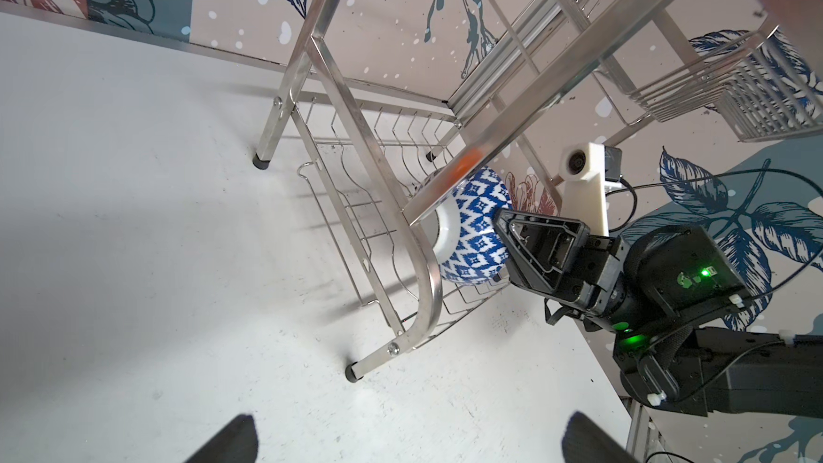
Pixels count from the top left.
end effector tip to the dish rack at column 383, row 177 distance: 154 millimeters
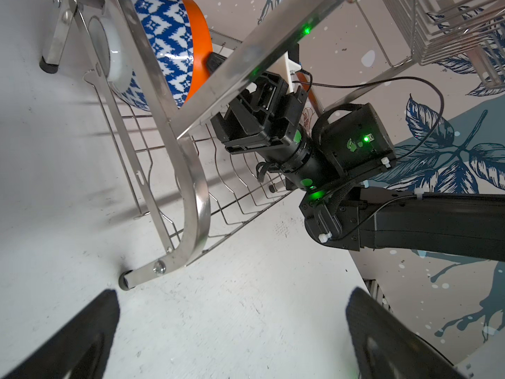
end effector tip to the steel dish rack at column 222, row 197 distance: 271 millimeters
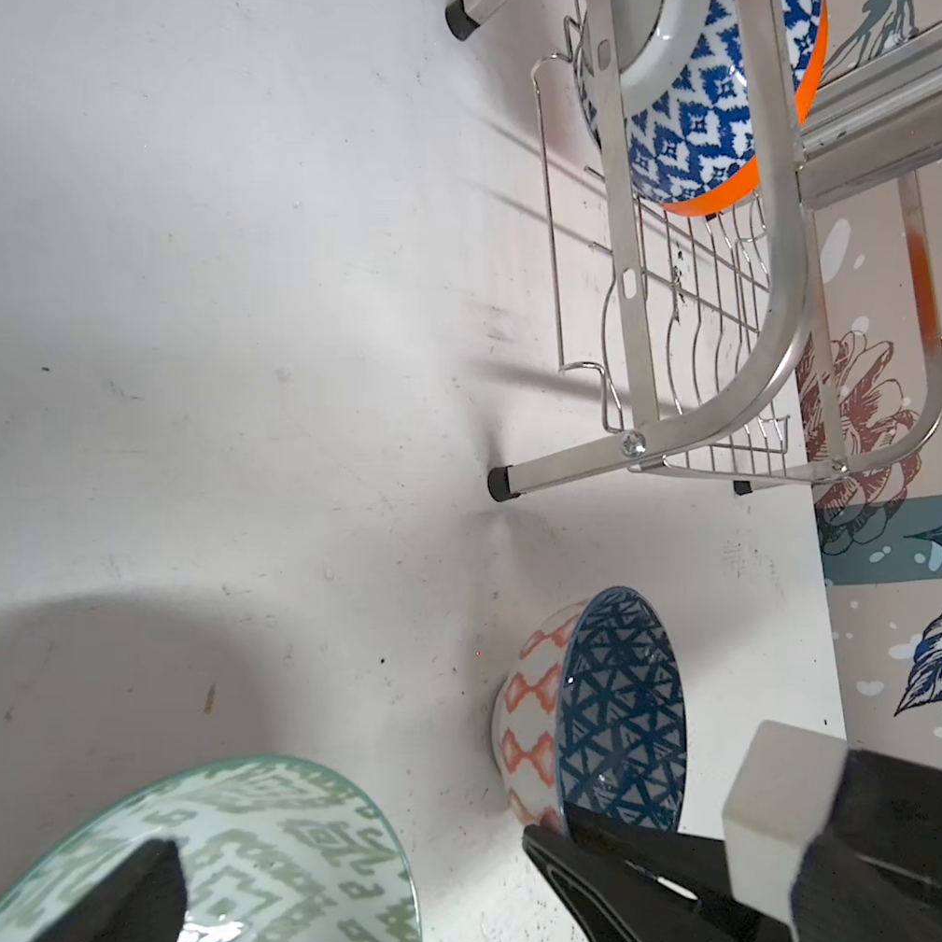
end effector tip to the blue-and-white patterned bowl at column 684, row 89 distance: 284 millimeters
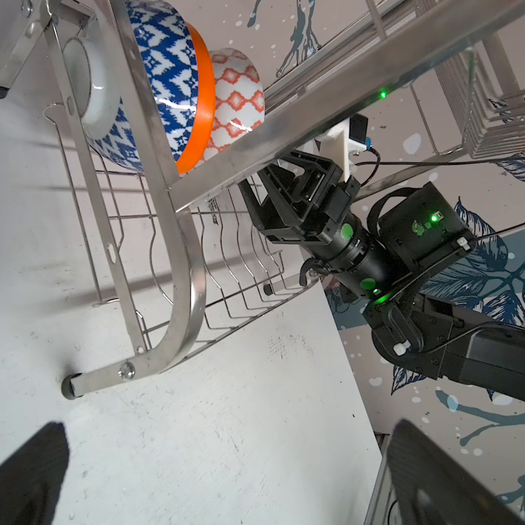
end effector tip to the dish rack at column 173, row 221 distance: 89 millimeters
